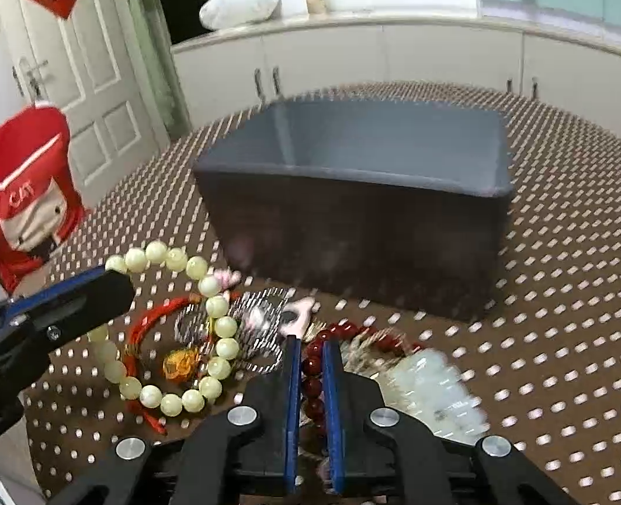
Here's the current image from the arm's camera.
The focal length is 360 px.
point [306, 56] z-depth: 94.7 cm
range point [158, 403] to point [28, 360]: 6.4 cm
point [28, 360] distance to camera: 7.9 cm
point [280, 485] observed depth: 6.4 cm
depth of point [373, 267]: 15.3 cm
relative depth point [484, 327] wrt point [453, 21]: -56.8 cm
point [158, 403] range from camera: 13.2 cm
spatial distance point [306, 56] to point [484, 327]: 100.7 cm
